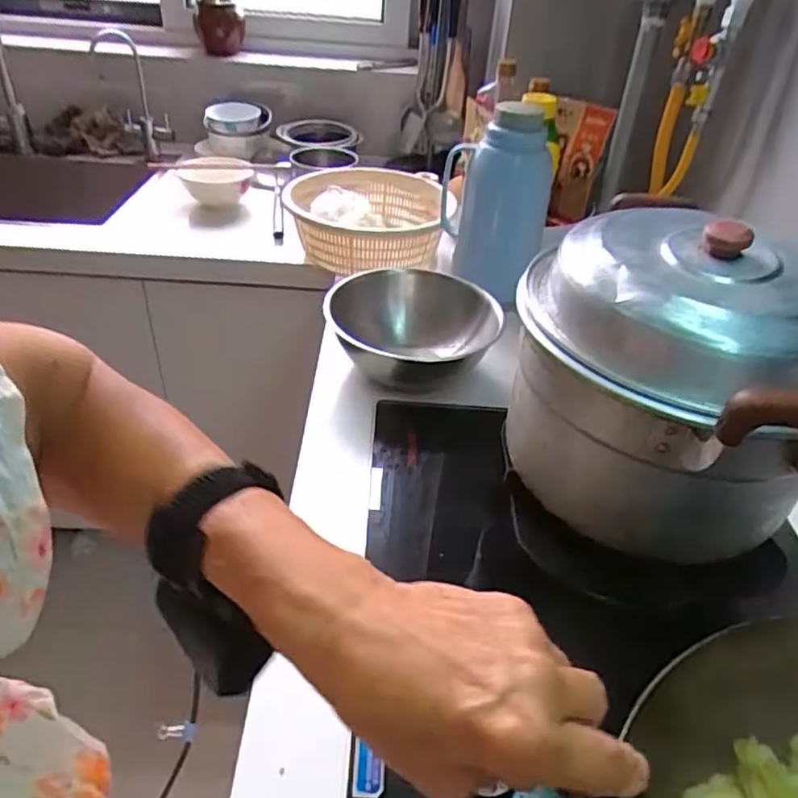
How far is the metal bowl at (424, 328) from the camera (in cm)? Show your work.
Opposite edges: (322, 314), (504, 314)
Physical size ≈ 23.8 cm
Apparent size = 504 - 322 = 182 px
Focal length ≈ 640 px
Distance = focal length * physical size / apparent size = 640 * 23.8 / 182 = 83.7 cm
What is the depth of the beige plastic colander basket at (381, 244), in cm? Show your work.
Opposite edges: (283, 204), (440, 204)
Physical size ≈ 26.9 cm
Apparent size = 440 - 283 = 157 px
Distance = focal length * physical size / apparent size = 640 * 26.9 / 157 = 109.7 cm
